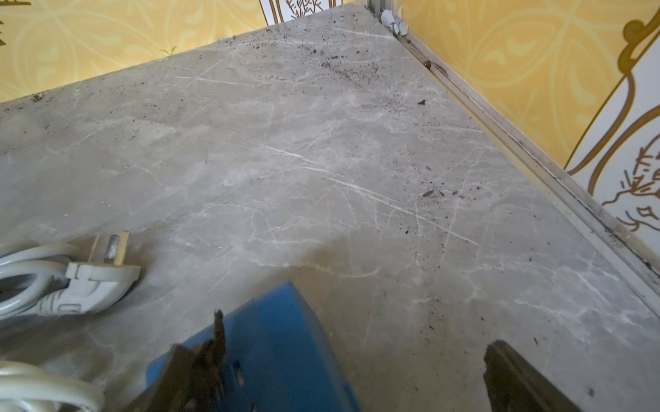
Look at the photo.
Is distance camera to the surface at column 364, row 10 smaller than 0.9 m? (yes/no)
Yes.
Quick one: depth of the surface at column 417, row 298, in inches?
Roughly 6.4 in.
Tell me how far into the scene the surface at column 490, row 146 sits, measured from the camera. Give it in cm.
Roughly 21.5 cm.
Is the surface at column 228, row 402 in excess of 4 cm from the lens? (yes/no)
Yes.
